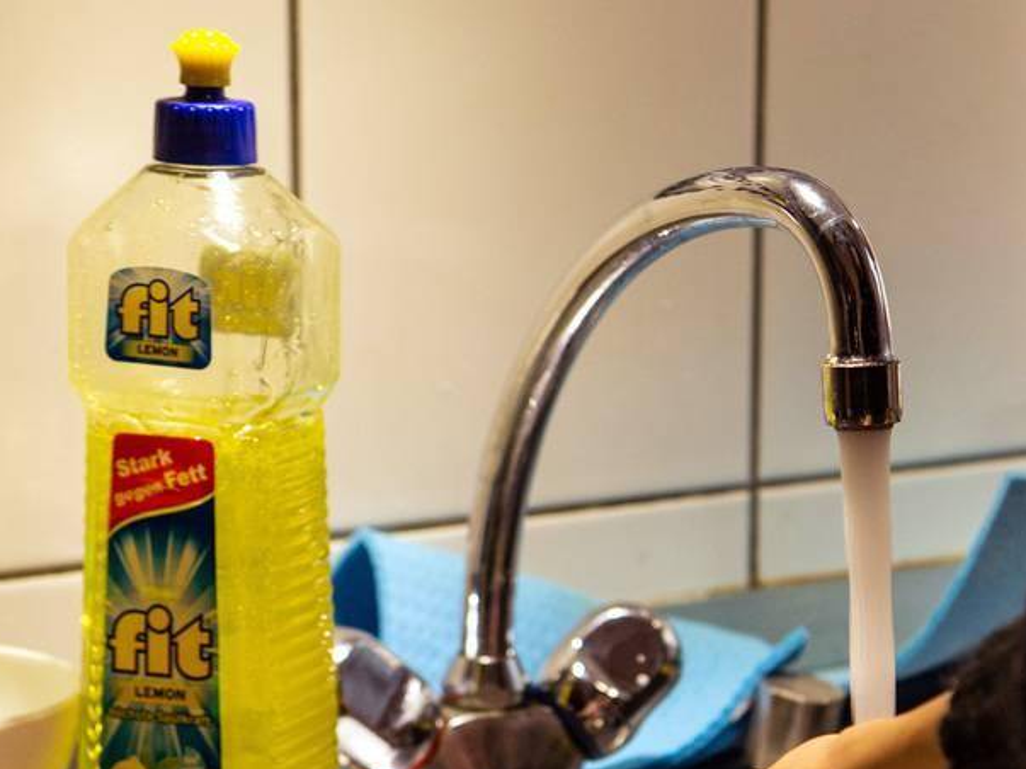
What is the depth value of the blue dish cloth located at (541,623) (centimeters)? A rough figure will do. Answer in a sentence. In camera coordinates, the blue dish cloth located at (541,623) has a depth of 139 centimeters.
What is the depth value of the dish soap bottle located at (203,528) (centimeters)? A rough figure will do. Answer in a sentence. In camera coordinates, the dish soap bottle located at (203,528) has a depth of 118 centimeters.
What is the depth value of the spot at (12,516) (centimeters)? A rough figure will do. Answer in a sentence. In camera coordinates, the spot at (12,516) has a depth of 131 centimeters.
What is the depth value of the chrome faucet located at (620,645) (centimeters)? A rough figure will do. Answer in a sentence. In camera coordinates, the chrome faucet located at (620,645) has a depth of 132 centimeters.
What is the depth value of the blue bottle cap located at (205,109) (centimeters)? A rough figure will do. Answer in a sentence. In camera coordinates, the blue bottle cap located at (205,109) has a depth of 117 centimeters.
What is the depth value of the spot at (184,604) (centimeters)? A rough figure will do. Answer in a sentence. In camera coordinates, the spot at (184,604) has a depth of 118 centimeters.
